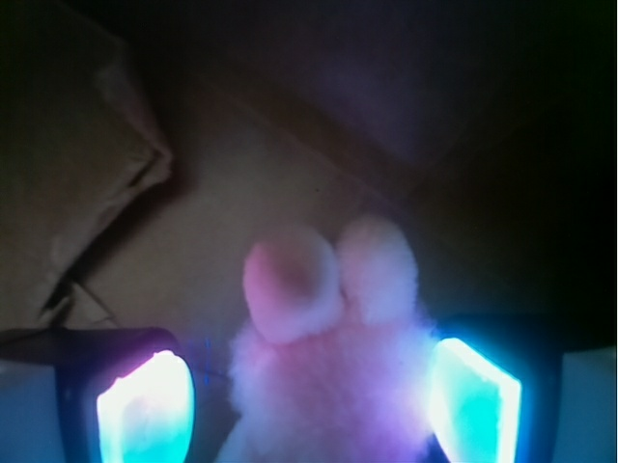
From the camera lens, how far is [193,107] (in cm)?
8.0

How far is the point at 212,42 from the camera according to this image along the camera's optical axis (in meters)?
0.076

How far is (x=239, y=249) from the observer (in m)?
0.085

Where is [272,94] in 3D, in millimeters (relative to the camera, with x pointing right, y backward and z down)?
(-5, -79, -36)

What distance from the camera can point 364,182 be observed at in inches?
3.26

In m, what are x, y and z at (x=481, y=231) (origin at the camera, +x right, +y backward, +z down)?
(0.048, -0.079, -0.001)

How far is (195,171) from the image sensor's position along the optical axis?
8.2 centimetres

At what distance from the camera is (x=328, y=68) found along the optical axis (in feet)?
0.252

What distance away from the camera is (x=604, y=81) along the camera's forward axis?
0.073 metres

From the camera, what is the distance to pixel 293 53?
0.249ft

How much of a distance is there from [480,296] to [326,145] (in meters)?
0.056

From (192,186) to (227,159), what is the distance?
11 millimetres

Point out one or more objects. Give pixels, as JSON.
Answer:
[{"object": "pink bunny", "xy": [333, 319]}, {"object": "folded bag wall", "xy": [88, 174]}]

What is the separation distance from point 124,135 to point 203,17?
35 millimetres
